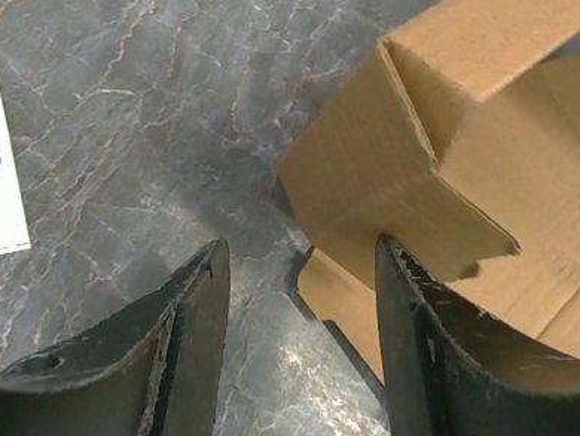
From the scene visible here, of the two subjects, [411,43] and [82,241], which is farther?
[82,241]

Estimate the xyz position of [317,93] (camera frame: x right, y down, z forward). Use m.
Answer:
(0.010, -0.045, 0.207)

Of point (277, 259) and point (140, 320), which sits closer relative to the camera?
point (140, 320)

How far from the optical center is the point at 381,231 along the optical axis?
15.3cm

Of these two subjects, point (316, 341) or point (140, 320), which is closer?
point (140, 320)

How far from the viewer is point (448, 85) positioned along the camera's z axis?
10.8 centimetres

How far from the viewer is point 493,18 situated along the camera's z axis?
11.8cm

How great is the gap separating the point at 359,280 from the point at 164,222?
2.53 inches

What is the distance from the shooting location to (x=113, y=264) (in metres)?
0.174

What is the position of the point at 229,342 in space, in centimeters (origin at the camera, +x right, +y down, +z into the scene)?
(-1.8, 3.8, 18.0)

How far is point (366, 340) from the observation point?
19.0 cm

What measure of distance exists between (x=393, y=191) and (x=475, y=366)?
0.066 meters

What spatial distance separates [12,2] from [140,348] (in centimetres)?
14.5

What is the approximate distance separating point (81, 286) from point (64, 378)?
4.26 inches

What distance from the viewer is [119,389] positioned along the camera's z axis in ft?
0.217

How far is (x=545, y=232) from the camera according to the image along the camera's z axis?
0.223 metres

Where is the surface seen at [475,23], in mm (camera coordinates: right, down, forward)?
(38, -40, 117)

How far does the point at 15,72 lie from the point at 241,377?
115 mm

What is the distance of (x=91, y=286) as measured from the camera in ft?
0.560

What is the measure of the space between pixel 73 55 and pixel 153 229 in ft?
0.200

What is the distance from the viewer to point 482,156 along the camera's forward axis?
0.221 metres

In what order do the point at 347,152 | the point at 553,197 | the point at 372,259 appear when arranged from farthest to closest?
the point at 553,197
the point at 372,259
the point at 347,152

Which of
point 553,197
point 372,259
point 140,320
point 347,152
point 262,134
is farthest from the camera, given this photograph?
point 553,197
